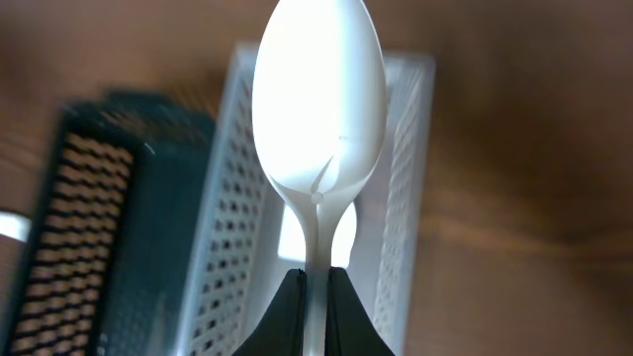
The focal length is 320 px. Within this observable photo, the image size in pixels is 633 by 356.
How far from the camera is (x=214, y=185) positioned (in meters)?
0.201

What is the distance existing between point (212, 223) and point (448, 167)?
190 mm

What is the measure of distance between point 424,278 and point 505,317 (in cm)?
6.4

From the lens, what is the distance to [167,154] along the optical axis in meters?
0.301

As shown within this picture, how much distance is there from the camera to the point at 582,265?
23.8 centimetres

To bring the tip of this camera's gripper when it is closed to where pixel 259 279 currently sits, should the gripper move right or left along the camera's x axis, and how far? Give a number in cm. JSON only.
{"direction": "left", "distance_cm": 4.5}

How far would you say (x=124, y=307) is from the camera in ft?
0.936

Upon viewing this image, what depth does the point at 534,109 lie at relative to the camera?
0.261 meters

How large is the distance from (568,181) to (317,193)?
0.848 ft

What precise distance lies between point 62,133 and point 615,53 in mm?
430

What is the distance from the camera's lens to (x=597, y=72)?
0.843 ft

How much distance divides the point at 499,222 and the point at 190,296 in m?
0.232

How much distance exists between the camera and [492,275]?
247mm

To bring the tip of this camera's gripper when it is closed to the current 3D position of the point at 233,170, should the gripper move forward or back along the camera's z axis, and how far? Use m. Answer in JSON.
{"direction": "forward", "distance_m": 0.126}

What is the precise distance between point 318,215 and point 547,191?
24.7cm

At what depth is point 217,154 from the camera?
203 millimetres

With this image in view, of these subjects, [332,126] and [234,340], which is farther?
[234,340]

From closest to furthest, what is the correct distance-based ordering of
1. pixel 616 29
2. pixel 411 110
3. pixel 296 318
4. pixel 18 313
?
pixel 296 318, pixel 411 110, pixel 18 313, pixel 616 29

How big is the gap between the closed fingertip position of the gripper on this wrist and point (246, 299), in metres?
0.195

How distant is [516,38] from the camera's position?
0.272 meters

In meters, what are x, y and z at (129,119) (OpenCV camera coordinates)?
(-0.141, -0.044, 0.244)

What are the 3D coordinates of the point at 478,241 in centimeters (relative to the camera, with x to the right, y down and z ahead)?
(13.0, 5.2, 25.2)

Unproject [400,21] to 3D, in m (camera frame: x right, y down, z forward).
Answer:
(0.079, -0.142, 0.291)

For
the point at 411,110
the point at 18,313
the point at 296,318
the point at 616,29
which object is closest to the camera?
the point at 296,318

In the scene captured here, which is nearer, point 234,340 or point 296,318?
point 296,318

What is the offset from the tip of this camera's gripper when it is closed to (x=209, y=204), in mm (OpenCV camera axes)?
(-65, -18, 105)

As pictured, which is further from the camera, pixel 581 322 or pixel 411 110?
pixel 581 322
